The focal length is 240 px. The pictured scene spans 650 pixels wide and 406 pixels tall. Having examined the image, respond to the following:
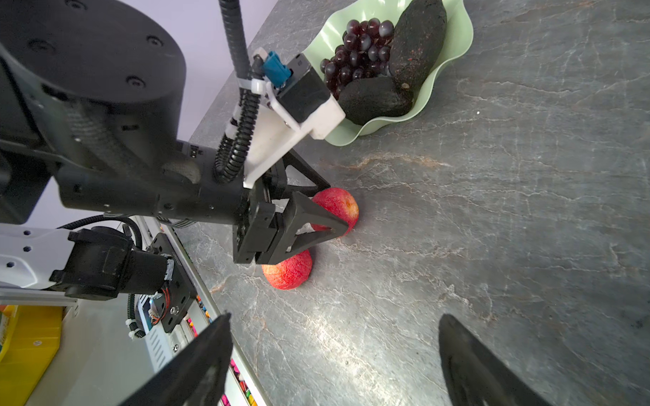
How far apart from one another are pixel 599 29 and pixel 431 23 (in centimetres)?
15.9

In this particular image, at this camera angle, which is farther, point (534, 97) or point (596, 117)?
point (534, 97)

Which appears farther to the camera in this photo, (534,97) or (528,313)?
(534,97)

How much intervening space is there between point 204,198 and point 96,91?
0.300 ft

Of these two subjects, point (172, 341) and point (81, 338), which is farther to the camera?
point (81, 338)

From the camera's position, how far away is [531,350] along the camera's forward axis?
17.0 centimetres

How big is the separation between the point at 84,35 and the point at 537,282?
0.990 feet

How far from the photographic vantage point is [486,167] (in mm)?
223

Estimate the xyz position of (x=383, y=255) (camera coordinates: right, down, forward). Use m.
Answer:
(0.062, 0.051, 0.250)

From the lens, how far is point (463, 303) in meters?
0.201

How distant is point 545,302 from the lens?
174mm

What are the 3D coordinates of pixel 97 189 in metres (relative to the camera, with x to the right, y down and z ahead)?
(-0.140, -0.008, 0.151)

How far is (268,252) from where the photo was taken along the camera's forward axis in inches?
7.91

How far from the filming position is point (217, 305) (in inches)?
14.17

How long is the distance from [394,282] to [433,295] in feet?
0.120

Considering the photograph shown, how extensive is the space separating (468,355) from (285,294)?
0.254 m

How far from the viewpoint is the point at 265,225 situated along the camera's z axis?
0.181m

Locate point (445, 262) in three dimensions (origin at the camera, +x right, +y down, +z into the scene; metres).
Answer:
(0.111, 0.051, 0.217)

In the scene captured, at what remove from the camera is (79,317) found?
58.4 centimetres

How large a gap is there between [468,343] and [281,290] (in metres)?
0.259

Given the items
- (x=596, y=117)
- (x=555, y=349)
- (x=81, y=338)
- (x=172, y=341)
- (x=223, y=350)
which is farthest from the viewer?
(x=81, y=338)

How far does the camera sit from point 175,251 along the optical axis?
46.8 cm

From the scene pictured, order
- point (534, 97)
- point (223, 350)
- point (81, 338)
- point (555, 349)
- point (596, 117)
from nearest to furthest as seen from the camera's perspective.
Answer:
point (223, 350) < point (555, 349) < point (596, 117) < point (534, 97) < point (81, 338)
